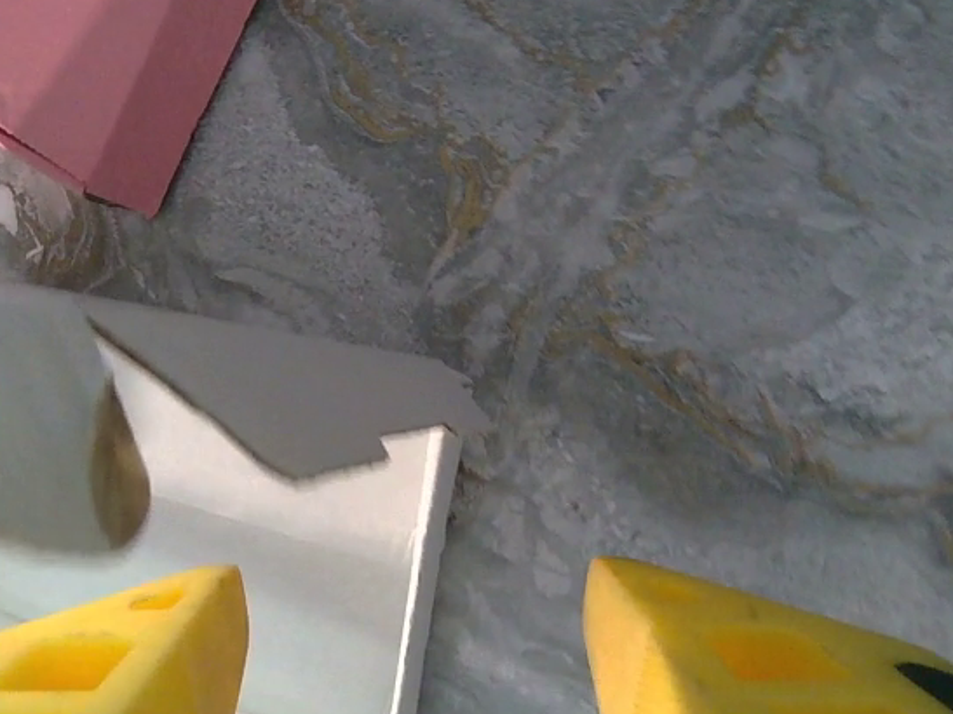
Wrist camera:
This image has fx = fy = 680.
Horizontally, the gripper falls on this side of the paper box at (333,549) in the photo: right
In image coordinates, the pink box at (75,39) lies on the following side of the gripper: left.
The vertical direction in the picture that takes the pink box at (75,39) to the paper box at (333,549) is down.
